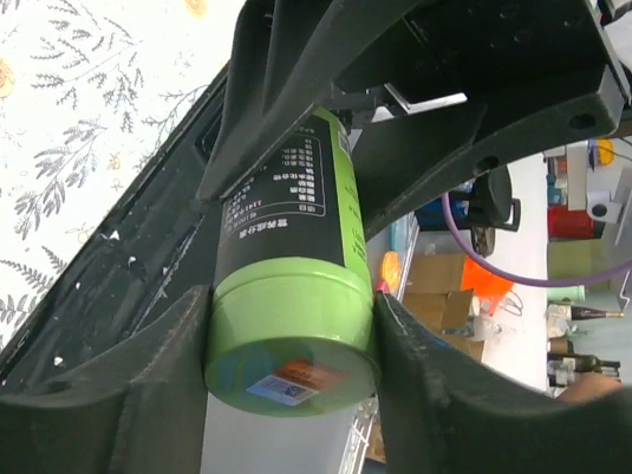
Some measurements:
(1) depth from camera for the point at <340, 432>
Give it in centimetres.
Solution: 67.6 cm.
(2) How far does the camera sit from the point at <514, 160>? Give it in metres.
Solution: 0.170 m.
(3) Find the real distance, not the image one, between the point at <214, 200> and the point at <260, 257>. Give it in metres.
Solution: 0.040 m.
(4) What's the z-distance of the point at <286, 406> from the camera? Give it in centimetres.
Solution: 13.2 cm.
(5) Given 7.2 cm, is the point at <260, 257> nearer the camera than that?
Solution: Nope.
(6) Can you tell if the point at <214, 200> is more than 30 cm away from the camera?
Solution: Nope.
